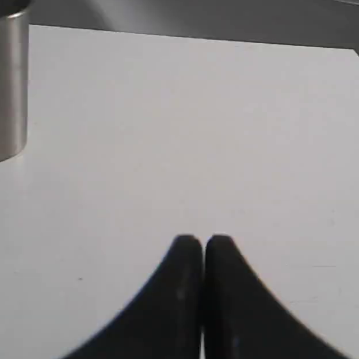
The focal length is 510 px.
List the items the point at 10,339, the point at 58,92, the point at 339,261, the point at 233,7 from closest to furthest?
the point at 10,339 < the point at 339,261 < the point at 58,92 < the point at 233,7

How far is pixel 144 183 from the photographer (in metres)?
0.420

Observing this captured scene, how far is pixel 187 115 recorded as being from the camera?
1.700ft

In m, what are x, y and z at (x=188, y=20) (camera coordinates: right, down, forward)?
(0.020, -0.338, 1.085)

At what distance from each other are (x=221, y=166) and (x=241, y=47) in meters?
0.282

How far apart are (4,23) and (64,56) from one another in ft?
0.799

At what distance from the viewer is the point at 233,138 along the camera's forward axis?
49.6 centimetres

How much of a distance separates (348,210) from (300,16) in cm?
77.5

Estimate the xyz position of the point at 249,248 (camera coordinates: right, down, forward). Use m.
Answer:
(0.051, 0.050, 0.376)

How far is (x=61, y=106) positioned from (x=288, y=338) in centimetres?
45.1

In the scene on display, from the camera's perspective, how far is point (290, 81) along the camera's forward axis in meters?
0.615

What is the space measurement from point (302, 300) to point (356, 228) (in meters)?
0.100

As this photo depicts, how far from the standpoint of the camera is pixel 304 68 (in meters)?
0.653

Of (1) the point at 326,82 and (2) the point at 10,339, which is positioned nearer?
(2) the point at 10,339

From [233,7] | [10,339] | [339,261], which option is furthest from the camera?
[233,7]

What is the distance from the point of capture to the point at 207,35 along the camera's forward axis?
1.110m

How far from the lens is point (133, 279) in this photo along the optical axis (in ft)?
1.107

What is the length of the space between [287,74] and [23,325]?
1.476 feet

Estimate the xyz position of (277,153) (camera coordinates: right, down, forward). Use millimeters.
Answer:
(92, -25, 484)

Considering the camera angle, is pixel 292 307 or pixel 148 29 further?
pixel 148 29

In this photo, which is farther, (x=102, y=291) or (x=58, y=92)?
(x=58, y=92)

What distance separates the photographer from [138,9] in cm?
106.4

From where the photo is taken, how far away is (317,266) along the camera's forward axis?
370 mm
